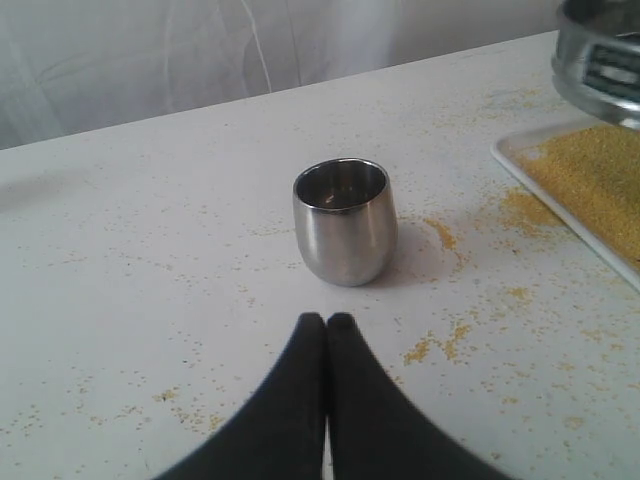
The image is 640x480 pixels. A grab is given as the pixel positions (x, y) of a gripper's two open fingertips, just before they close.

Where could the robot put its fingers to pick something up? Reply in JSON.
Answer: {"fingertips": [[282, 226], [407, 210]]}

